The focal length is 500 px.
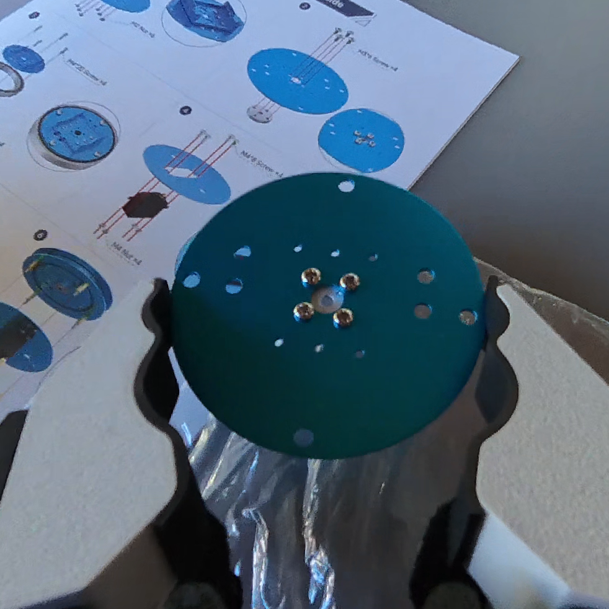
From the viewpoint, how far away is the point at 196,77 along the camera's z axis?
0.768ft

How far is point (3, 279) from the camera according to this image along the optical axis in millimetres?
190

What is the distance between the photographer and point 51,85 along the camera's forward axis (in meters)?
0.233

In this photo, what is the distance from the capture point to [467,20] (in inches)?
9.70

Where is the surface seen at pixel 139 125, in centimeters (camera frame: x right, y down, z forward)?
(-6.9, -7.5, 22.2)

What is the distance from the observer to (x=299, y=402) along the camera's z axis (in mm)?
117

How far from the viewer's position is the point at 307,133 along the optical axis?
217 mm

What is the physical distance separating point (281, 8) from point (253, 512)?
23.2cm

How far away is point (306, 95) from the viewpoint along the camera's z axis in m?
0.227

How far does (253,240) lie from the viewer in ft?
0.447

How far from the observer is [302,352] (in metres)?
0.122

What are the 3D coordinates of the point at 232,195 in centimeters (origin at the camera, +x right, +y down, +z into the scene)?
(-2.8, -4.3, 20.4)

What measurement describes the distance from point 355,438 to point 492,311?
45 mm

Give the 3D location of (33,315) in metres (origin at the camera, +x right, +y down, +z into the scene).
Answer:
(-0.095, 0.005, 0.183)
